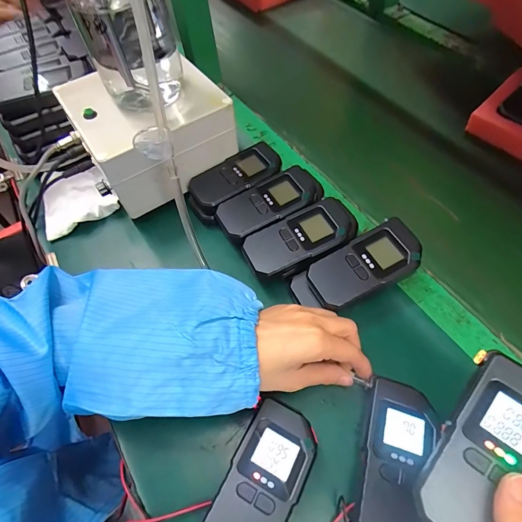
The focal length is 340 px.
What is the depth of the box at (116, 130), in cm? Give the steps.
Endpoints: (95, 72), (171, 200)
Actual size ≈ 18.1 cm
Size in pixels = √((171 − 95)² + (200 − 72)²) = 149 px
Depth = focal length × actual size ÷ size in pixels = 340 × 18.1 ÷ 149 = 41.3 cm
